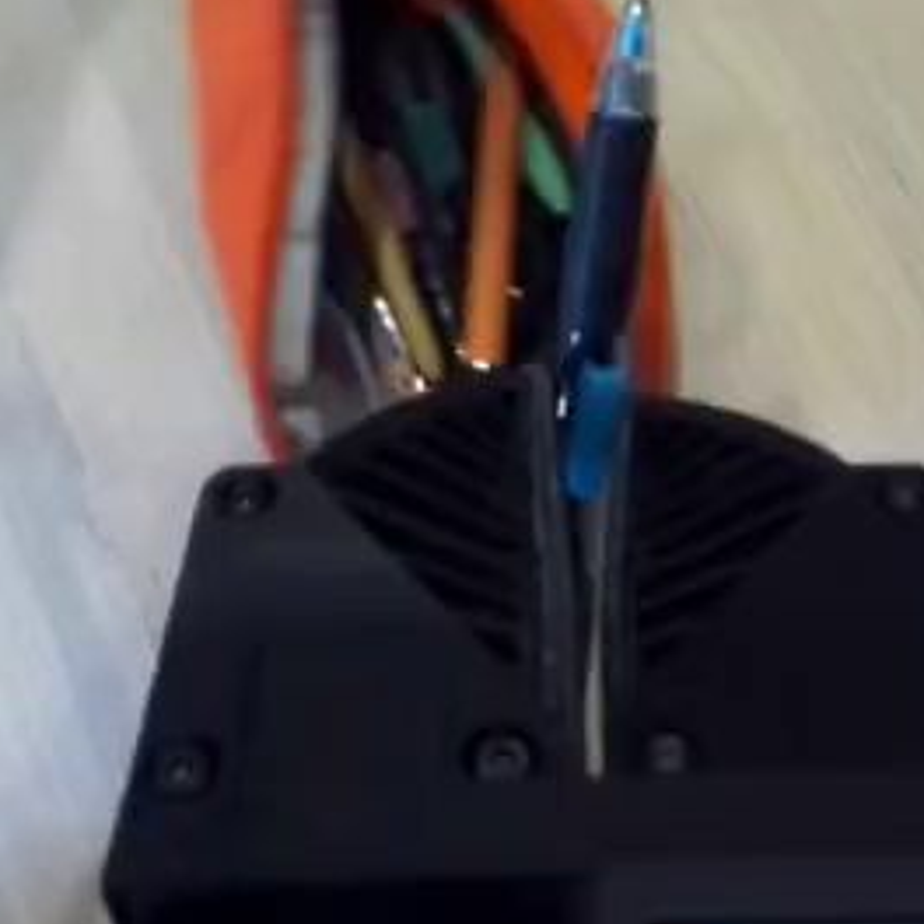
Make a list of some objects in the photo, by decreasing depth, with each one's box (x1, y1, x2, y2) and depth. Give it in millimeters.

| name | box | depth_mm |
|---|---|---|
| yellow pencil | [336, 133, 444, 382] | 333 |
| green marker | [522, 105, 574, 217] | 326 |
| orange pen | [462, 52, 522, 371] | 318 |

